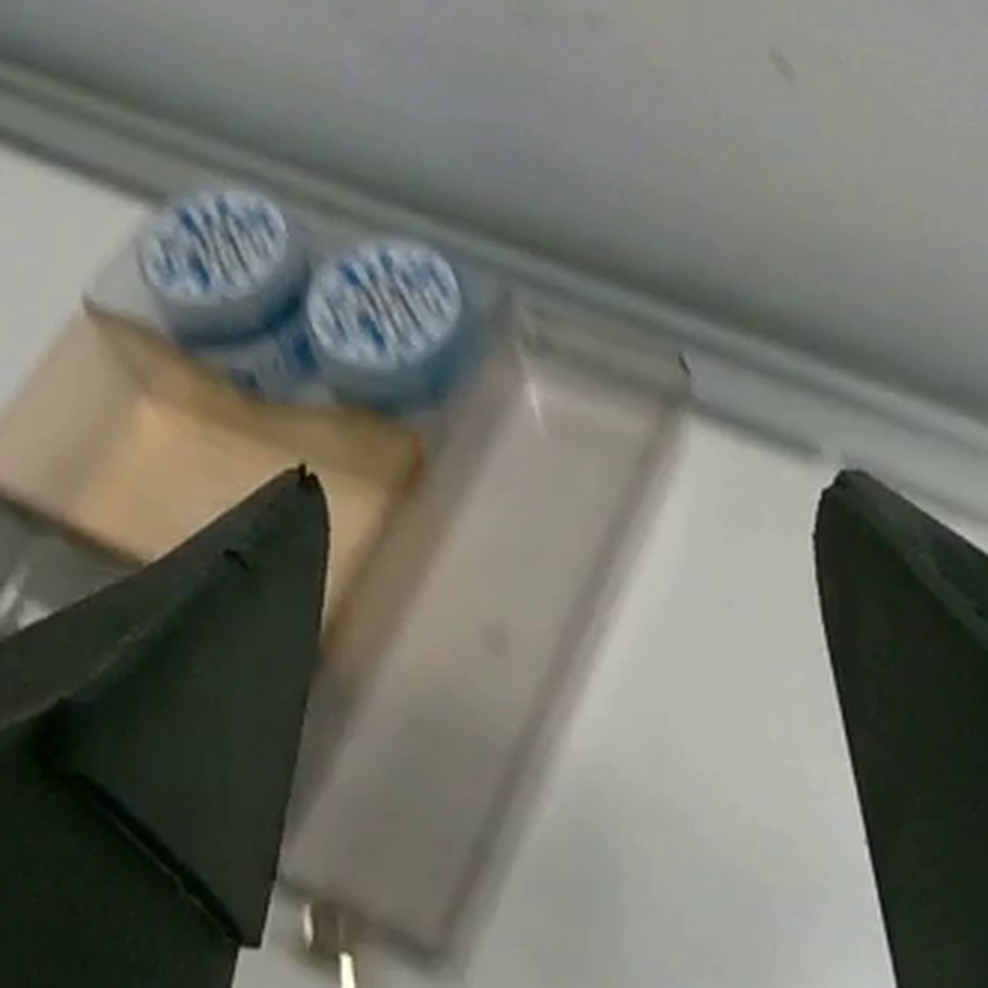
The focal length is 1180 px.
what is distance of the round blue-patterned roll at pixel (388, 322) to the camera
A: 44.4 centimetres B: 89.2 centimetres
A
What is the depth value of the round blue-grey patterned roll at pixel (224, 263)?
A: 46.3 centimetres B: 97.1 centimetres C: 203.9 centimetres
A
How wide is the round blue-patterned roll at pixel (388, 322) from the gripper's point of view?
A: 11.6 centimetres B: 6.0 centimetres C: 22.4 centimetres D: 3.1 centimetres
B
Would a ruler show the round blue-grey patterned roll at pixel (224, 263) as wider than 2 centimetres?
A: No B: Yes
B
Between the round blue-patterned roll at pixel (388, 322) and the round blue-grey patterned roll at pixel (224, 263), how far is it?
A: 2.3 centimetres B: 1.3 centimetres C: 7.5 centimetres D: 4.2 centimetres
C
